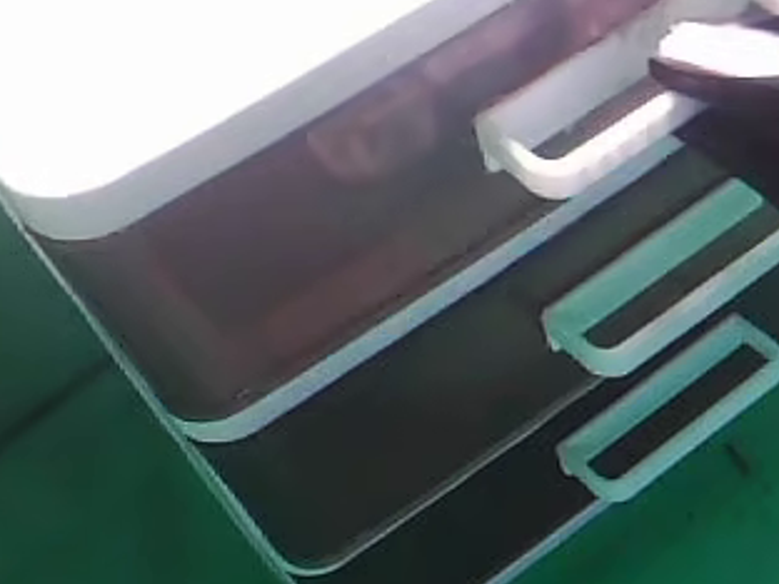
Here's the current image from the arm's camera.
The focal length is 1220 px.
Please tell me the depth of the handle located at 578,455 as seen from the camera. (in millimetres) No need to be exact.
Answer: The camera is separated from the handle located at 578,455 by 510 millimetres.
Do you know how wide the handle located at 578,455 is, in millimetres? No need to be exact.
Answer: For the handle located at 578,455, the width is 34 millimetres.
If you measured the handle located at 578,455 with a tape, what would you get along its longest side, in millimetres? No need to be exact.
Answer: The true length of the handle located at 578,455, not its pixel size, is 103 millimetres.
